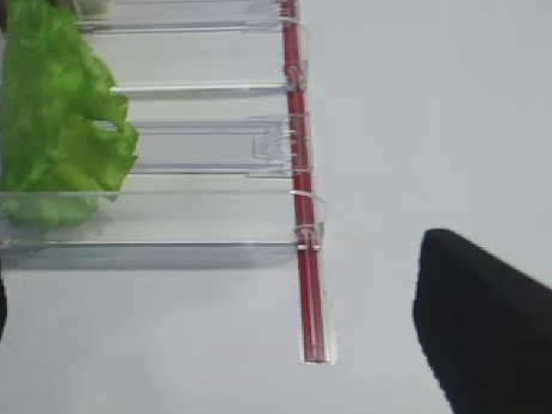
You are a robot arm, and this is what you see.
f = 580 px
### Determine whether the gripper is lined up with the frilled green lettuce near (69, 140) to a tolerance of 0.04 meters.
no

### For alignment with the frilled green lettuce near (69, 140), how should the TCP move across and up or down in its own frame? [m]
0.070 meters left, 0.032 meters down

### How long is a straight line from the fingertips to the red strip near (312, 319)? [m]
0.177 meters

